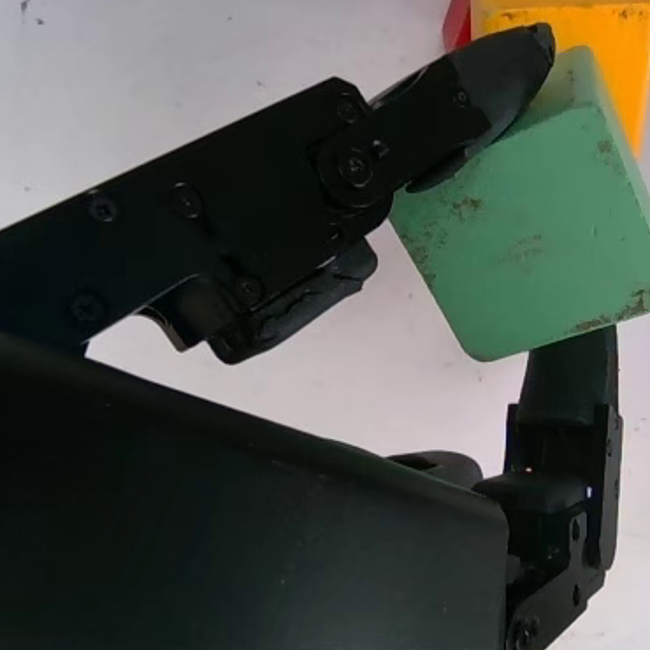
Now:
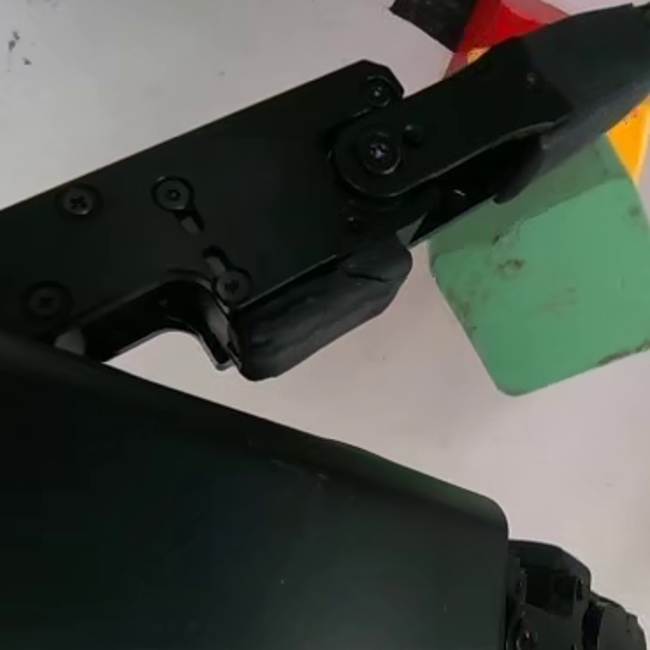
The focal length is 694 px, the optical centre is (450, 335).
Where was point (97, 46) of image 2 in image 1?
out of view
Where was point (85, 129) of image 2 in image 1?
[99, 84]
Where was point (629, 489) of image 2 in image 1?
out of view
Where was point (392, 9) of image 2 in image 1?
out of view
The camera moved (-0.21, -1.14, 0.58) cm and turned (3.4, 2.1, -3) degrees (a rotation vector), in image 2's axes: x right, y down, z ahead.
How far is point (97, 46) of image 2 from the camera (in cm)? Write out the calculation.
Same point in image 1: out of view, so can't triangulate
Estimated depth ~ 25.6 cm
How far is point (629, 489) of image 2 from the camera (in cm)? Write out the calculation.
Same point in image 1: out of view, so can't triangulate
Estimated depth ~ 40.8 cm
